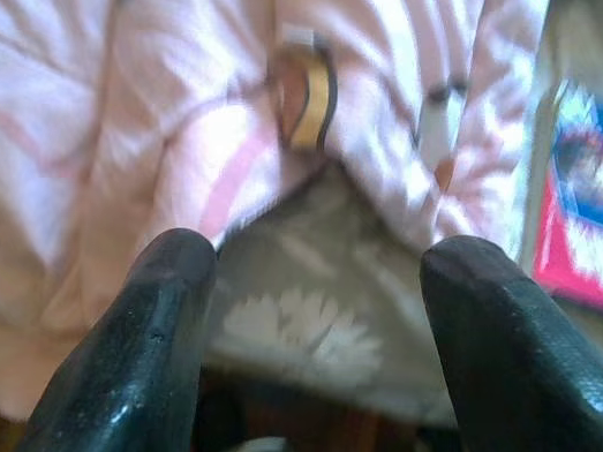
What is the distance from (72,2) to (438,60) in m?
0.21

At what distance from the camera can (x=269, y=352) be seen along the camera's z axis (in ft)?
0.97

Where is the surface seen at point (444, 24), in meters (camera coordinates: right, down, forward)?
(0.084, -0.119, 0.279)

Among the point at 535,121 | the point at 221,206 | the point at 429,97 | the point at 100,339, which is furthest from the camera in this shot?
the point at 535,121

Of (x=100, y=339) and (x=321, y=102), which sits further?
(x=321, y=102)

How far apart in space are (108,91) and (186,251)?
18.1 cm

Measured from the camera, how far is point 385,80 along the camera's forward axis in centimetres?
23.9

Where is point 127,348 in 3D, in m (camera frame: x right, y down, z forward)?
(-0.023, 0.016, 0.060)

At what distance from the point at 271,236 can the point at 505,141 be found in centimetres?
16.0

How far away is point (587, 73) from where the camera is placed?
0.36 metres

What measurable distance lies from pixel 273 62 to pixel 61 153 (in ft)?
0.40

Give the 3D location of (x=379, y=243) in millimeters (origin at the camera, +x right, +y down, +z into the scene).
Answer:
(46, 11, 283)

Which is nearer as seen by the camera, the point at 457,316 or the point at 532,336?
the point at 532,336

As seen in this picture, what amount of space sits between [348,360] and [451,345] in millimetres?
220

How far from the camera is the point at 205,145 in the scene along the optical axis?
8.31 inches

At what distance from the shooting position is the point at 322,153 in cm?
22.6

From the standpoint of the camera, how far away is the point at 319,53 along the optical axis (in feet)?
0.73

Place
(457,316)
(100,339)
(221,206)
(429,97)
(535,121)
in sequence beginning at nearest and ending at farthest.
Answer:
(100,339) < (457,316) < (221,206) < (429,97) < (535,121)

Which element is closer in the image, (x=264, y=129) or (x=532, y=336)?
(x=532, y=336)

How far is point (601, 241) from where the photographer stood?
0.32 metres

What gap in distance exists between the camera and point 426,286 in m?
0.10

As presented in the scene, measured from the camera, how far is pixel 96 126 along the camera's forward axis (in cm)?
24.3

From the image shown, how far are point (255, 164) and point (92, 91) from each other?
105 millimetres
